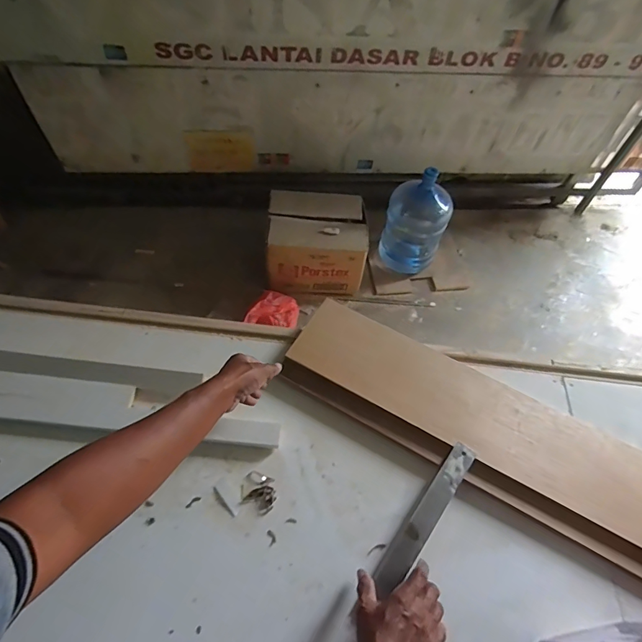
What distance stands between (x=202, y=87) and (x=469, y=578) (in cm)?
194.9

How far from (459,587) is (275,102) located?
6.183 feet

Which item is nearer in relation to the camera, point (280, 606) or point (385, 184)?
point (280, 606)

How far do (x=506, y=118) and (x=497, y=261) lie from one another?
2.259 ft

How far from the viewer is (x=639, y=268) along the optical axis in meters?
2.199

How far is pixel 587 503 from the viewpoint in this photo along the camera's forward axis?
2.293ft

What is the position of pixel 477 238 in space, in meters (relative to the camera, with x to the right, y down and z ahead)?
(0.853, -0.451, 2.234)

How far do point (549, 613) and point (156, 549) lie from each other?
0.596 meters

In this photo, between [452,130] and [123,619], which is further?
[452,130]

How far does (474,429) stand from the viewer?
729 millimetres

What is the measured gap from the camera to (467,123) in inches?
78.26

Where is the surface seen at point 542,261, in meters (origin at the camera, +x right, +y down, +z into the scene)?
(1.183, -0.317, 2.194)

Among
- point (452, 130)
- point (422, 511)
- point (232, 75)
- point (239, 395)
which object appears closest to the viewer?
point (239, 395)

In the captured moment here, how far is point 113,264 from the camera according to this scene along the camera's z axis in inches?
76.65

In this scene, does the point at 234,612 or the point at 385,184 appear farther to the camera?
the point at 385,184

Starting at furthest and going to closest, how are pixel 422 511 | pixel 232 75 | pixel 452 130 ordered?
pixel 452 130, pixel 232 75, pixel 422 511

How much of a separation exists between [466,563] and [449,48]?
1.882m

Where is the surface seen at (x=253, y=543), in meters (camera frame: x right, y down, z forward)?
(-0.106, 0.346, 0.638)

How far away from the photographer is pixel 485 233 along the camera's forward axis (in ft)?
7.445

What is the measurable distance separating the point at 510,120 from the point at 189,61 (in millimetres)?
1498

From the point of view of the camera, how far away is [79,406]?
0.779 meters

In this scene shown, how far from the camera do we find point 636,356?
1.837 m

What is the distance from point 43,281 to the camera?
1893 millimetres
